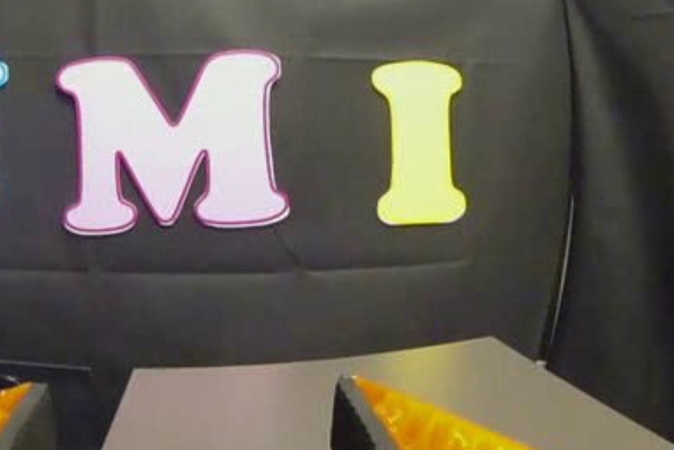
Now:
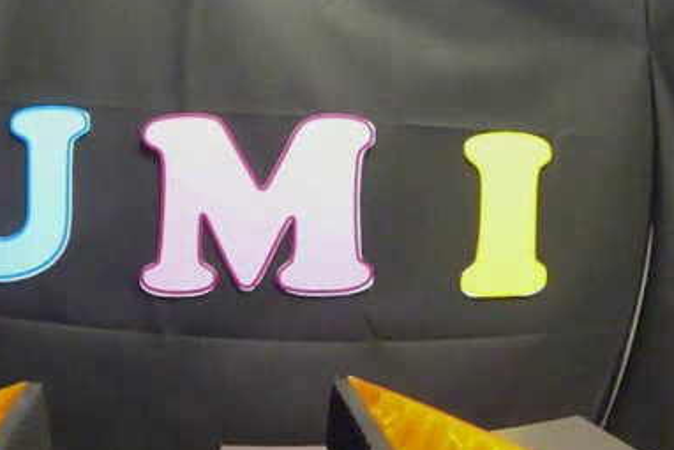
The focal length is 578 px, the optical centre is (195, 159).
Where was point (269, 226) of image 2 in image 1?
[182, 161]
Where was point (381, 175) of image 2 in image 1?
[290, 107]
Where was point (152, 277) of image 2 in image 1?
[75, 217]
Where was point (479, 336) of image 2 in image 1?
[401, 264]
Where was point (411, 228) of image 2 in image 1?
[324, 157]
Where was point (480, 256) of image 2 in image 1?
[395, 183]
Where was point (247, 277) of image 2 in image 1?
[166, 212]
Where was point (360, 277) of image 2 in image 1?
[276, 208]
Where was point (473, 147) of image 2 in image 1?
[381, 76]
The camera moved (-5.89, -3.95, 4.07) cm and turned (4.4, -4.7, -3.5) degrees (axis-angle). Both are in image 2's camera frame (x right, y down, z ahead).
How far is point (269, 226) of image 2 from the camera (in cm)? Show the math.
In image 1: (182, 161)
Lens distortion: too large to triangulate
Estimated depth ≈ 85.6 cm
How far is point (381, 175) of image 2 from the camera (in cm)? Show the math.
In image 1: (290, 107)
Lens distortion: too large to triangulate
Estimated depth ≈ 85.2 cm
